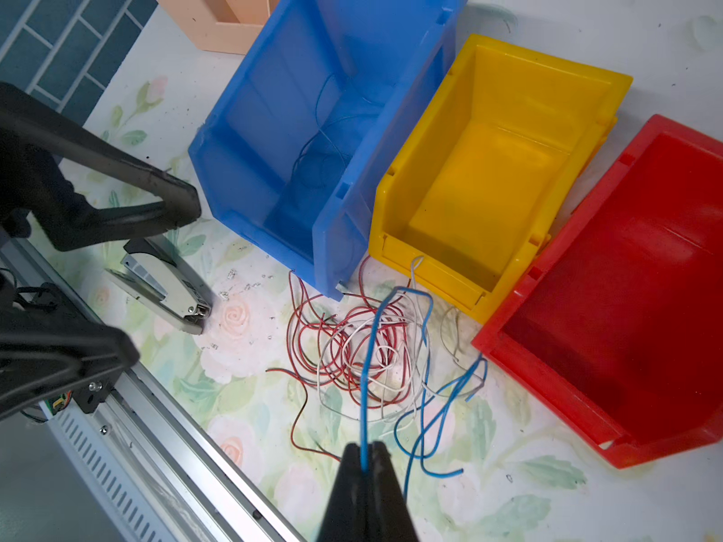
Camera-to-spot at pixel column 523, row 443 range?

24.3 cm

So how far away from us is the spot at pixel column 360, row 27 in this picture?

30.0 cm

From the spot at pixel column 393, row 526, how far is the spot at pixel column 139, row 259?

41.0 cm

